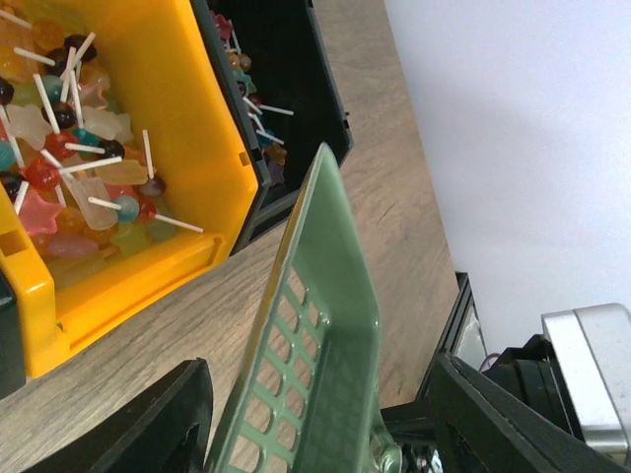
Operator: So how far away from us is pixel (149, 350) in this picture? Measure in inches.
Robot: 9.2 in
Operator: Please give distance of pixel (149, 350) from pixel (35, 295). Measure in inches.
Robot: 4.7 in
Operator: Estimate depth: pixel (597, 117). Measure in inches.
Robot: 22.4 in
